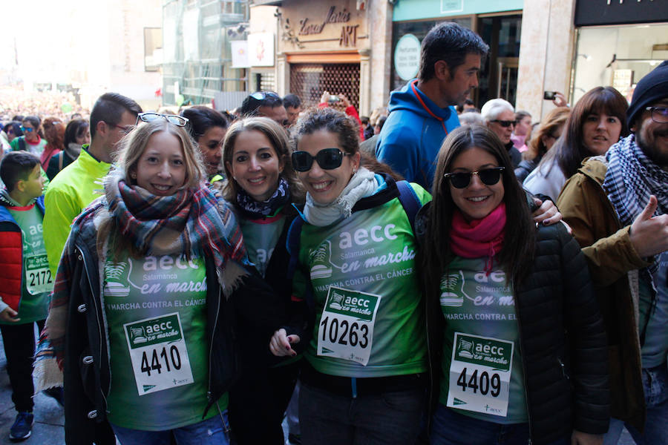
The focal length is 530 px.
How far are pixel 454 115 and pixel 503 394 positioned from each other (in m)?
1.85

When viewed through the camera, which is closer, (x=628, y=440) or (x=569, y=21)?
(x=628, y=440)

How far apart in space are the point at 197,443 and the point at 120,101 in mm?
2301

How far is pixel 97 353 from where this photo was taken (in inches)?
84.9

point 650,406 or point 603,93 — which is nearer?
point 650,406

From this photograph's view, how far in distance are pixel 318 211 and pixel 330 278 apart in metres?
0.28

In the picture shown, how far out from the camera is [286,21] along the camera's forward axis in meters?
17.2

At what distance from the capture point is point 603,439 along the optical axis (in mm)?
2027

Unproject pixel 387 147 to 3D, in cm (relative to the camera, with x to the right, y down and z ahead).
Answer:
(30, -43, 300)

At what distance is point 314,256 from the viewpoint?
222 cm

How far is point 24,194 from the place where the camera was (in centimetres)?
392

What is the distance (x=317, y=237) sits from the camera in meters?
2.23

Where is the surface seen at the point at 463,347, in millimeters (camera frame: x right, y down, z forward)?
(496, 479, 2020)

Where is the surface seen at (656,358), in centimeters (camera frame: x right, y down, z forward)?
(135, 57, 221)

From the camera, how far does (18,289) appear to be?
146 inches

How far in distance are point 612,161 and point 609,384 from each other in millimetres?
909

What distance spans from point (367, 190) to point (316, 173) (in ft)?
0.72

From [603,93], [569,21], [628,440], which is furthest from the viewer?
[569,21]

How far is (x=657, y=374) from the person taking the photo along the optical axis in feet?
7.22

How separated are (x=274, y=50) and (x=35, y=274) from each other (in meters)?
15.5

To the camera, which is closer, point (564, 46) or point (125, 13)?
point (564, 46)

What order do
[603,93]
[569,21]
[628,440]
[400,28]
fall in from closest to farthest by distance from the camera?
[603,93] < [628,440] < [569,21] < [400,28]

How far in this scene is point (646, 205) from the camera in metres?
2.11
